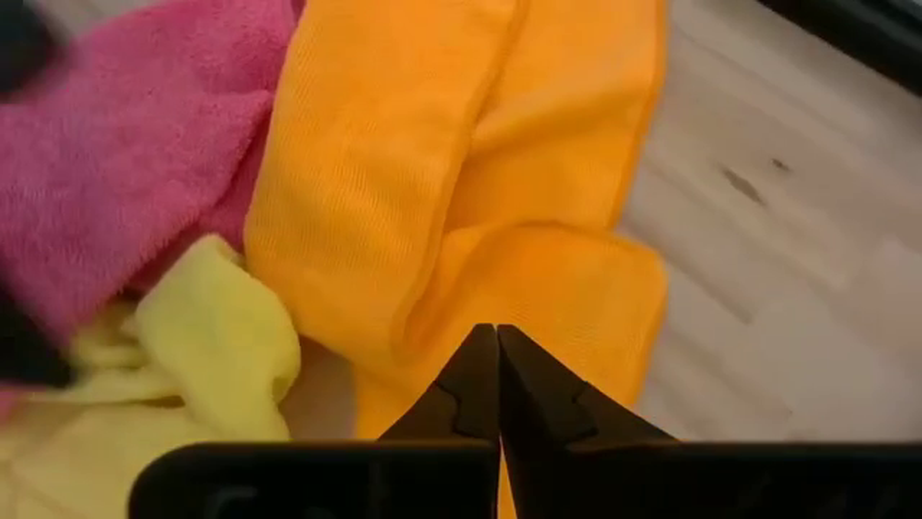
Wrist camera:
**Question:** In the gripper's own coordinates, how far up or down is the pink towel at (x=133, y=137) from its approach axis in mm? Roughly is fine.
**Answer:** The pink towel at (x=133, y=137) is 31 mm up.

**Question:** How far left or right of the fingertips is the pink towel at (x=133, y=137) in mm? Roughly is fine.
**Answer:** Looks like 185 mm left.

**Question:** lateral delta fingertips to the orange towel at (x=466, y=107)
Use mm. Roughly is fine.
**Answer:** 8 mm left or so.

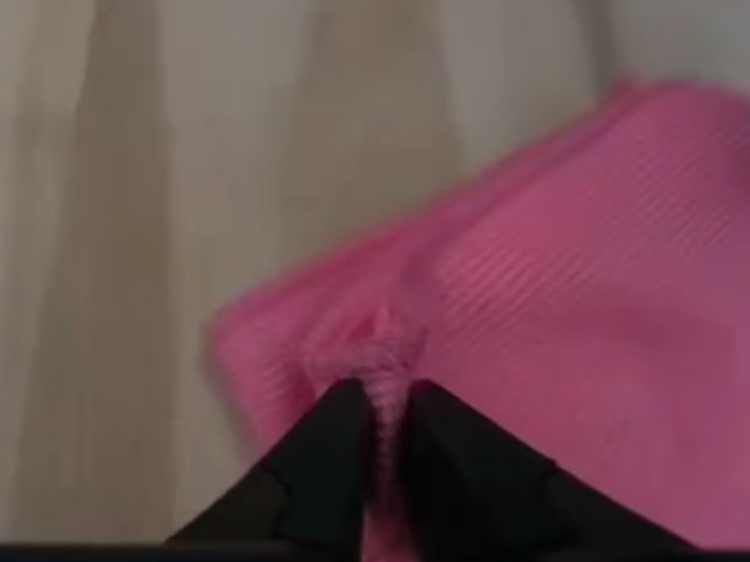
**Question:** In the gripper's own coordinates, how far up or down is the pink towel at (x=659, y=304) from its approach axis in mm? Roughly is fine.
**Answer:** The pink towel is 6 mm up.

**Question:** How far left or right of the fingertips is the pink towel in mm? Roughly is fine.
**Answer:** Looks like 58 mm right.

